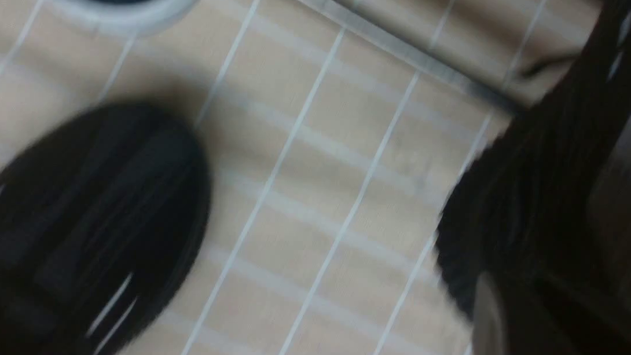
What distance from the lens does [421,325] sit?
29.7 cm

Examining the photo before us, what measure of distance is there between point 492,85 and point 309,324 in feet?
0.559

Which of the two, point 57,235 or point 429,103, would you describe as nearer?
point 57,235

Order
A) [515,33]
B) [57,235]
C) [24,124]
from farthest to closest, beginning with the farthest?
[515,33]
[24,124]
[57,235]

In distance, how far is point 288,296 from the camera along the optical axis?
28.7cm

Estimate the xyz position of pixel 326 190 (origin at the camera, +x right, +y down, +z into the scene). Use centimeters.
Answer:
(0.6, 0.7, 29.1)

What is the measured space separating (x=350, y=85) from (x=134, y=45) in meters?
0.117

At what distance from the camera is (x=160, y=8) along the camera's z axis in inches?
7.11

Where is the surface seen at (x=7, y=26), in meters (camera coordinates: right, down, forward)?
(-0.157, -0.077, 0.271)

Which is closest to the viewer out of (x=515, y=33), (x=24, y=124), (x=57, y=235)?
(x=57, y=235)

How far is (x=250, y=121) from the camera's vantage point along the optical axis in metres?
0.286

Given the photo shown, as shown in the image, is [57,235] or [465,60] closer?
[57,235]

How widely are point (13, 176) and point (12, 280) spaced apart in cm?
4.6

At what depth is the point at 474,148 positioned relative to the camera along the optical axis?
30.1 centimetres

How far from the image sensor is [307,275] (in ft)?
0.948

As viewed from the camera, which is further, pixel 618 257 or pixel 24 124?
pixel 618 257

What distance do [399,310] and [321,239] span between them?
0.197ft

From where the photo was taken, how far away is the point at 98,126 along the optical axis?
0.237m

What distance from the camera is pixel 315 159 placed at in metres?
0.290

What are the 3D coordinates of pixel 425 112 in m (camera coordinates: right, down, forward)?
(0.062, -0.037, 0.298)

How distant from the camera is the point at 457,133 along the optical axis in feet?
0.987

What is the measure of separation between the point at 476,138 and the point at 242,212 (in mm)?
140

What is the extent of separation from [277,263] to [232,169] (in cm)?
5.7
